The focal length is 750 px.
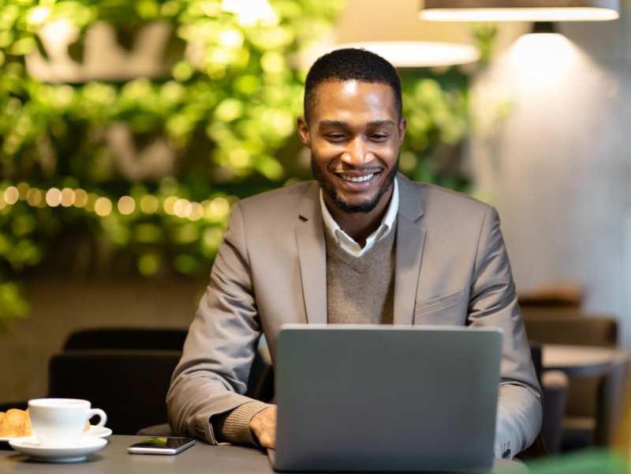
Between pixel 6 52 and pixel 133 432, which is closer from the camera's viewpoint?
pixel 133 432

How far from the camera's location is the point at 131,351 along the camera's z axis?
2.24 m

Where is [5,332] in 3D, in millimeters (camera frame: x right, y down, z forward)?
(-1548, 479, 3760)

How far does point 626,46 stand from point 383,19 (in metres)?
1.59

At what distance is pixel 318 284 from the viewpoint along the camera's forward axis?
70.3 inches

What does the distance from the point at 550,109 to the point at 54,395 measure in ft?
8.47

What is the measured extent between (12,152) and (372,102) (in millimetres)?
2510

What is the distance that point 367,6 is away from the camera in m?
2.56

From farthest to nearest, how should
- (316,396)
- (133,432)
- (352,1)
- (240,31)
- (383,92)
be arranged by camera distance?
(240,31), (352,1), (133,432), (383,92), (316,396)

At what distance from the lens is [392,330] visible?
1.03 metres

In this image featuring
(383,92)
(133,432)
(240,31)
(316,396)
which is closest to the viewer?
(316,396)

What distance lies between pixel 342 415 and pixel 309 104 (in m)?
0.98

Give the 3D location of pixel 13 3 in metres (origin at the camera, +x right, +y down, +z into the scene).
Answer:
(-1.46, -1.12, 3.62)

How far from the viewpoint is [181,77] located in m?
3.66

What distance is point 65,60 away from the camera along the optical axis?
12.1ft

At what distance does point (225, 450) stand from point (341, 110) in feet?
2.75

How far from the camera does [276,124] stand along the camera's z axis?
3.57 meters

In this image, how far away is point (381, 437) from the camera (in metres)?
1.05

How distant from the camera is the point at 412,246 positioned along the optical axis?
1.79 metres

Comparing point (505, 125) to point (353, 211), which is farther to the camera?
point (505, 125)

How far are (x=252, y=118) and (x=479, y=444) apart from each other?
107 inches

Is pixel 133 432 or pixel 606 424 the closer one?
pixel 133 432

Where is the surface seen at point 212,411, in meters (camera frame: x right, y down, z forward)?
(-0.19, 0.33, 1.42)
